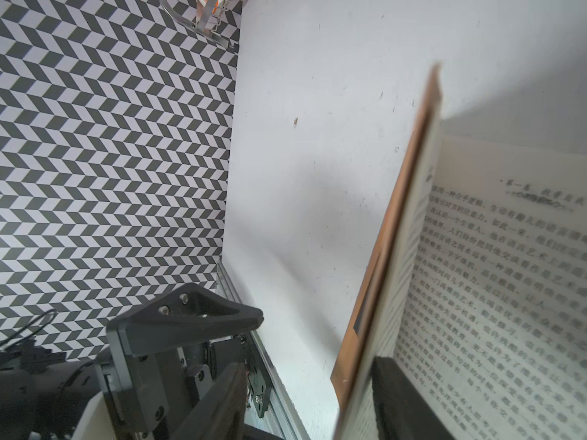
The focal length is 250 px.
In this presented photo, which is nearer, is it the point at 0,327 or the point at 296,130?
the point at 296,130

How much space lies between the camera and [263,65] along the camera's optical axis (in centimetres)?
40.8

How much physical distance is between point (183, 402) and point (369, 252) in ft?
0.521

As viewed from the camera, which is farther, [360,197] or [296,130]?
[296,130]

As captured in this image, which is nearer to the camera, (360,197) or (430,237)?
(430,237)

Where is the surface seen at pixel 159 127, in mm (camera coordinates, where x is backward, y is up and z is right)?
(-537, 190, -296)

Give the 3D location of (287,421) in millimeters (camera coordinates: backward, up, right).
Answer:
(-298, -233, -8)

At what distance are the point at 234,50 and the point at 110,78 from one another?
0.842 ft

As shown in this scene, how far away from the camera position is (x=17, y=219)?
0.474m

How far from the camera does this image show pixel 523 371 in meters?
0.117

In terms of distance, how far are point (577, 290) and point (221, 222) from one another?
64.3 centimetres

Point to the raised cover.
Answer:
(406, 228)

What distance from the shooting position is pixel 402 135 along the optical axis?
0.179 metres

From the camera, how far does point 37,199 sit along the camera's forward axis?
1.574 feet

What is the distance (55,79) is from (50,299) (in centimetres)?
43.4

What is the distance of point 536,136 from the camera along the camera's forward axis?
118 mm

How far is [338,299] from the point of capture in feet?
0.741

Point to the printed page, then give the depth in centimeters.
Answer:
[513,285], 12.2 centimeters

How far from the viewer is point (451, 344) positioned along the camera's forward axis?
144 mm
